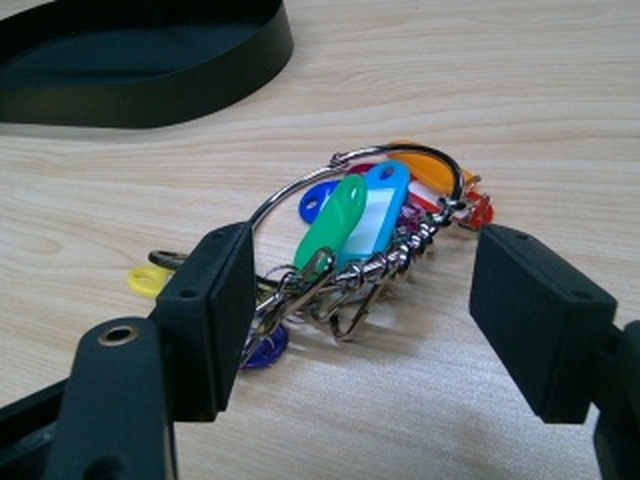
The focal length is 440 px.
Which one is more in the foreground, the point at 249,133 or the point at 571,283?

point at 571,283

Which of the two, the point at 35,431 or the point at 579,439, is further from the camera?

point at 579,439

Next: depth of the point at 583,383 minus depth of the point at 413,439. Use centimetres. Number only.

-4.3

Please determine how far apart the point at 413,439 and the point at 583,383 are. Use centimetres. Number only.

5.6

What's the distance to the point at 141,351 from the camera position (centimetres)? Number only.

6.4

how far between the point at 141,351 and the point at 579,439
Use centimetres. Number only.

10.9

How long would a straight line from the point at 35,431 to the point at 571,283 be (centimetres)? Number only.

8.9

